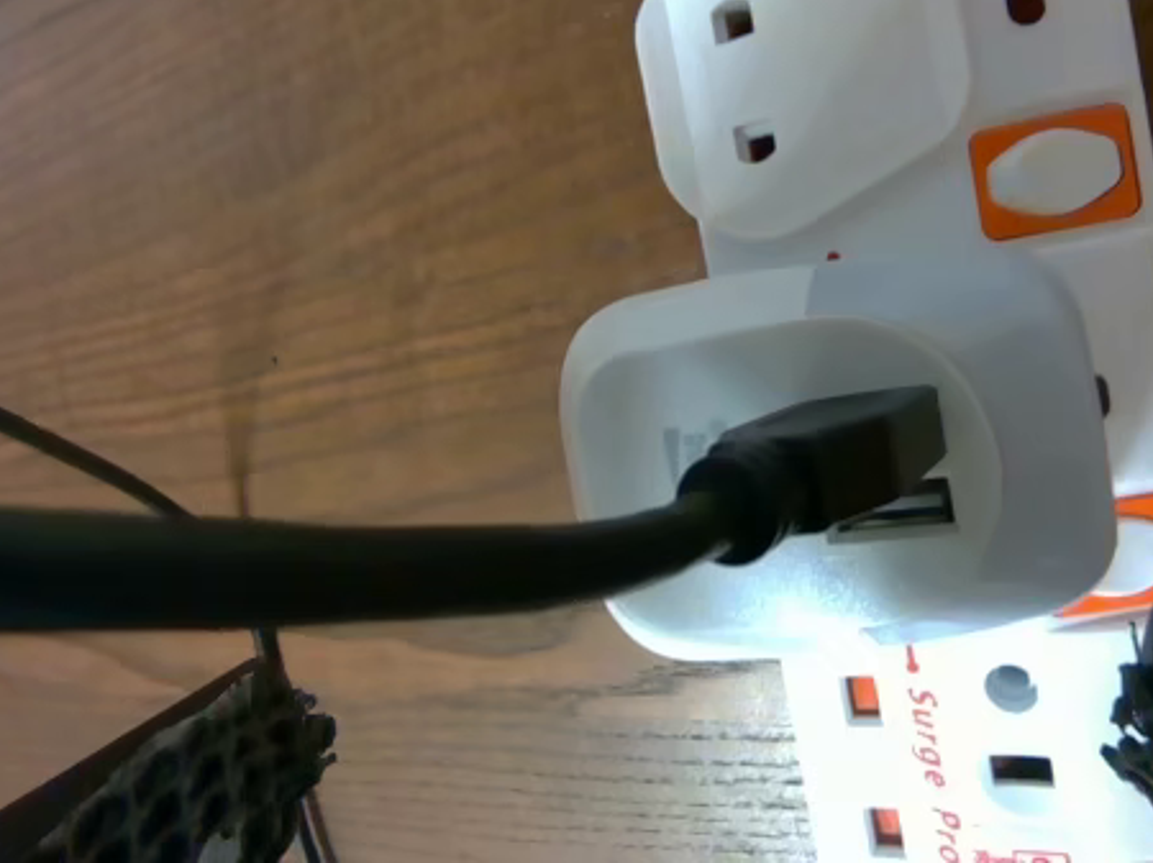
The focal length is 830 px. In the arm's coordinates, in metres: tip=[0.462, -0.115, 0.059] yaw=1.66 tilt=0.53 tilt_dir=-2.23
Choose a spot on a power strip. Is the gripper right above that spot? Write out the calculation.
Power strip: at (954, 725)
Spot straight below the gripper: (724, 662)
Error right in the picture ≈ 0.026 m
Error up in the picture ≈ -0.016 m
Picture right, in the arm's axes = (cos(yaw), sin(yaw)) = (cos(1.66), sin(1.66)) = (-0.089, 0.996)
Picture up, in the arm's axes = (-sin(yaw), cos(yaw)) = (-0.996, -0.089)
Move = error right * picture right + error up * picture up = 0.026 * (-0.089, 0.996) + (-0.016) * (-0.996, -0.089) = (0.014, 0.027) m
Goal = tip + move = (0.462, -0.115) + (0.014, 0.027) = (0.476, -0.088) m
Distance to move = sqrt(0.014^2 + 0.027^2) = 0.030 m
Lined up (within 0.02 m)? 0.030 >= 0.02, so no
